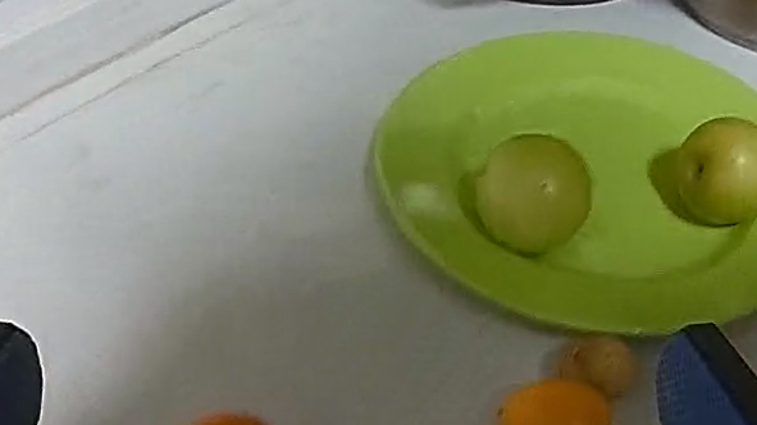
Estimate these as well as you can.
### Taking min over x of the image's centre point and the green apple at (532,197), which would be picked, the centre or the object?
The centre

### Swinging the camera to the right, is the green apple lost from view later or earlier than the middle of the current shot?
Later

